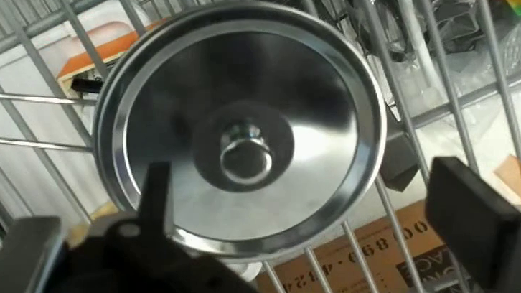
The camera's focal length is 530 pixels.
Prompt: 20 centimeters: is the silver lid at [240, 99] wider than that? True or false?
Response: false

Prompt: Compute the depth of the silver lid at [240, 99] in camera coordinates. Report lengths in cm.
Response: 17.5 centimeters

